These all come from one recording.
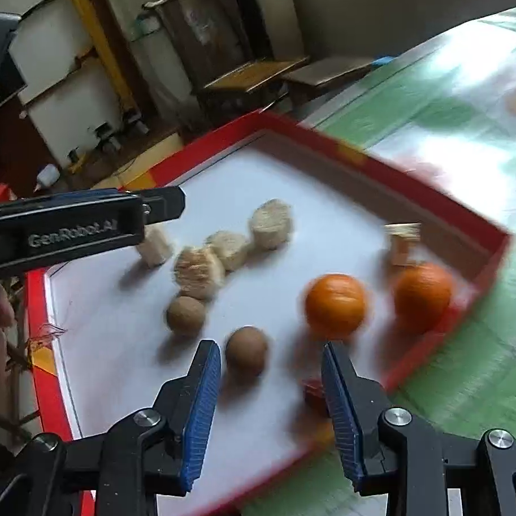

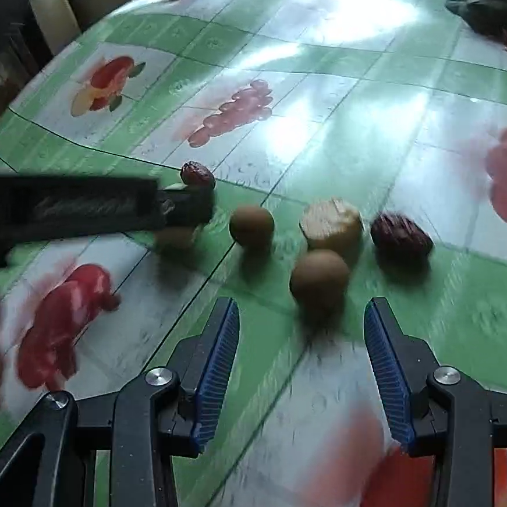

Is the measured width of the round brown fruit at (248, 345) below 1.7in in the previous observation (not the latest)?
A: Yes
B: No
A
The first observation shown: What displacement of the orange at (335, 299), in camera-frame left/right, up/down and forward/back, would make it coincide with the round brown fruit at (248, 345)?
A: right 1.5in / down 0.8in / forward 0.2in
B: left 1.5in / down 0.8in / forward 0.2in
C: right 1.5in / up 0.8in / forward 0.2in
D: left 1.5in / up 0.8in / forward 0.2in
B
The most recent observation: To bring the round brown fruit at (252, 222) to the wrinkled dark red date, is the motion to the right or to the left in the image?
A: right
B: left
A
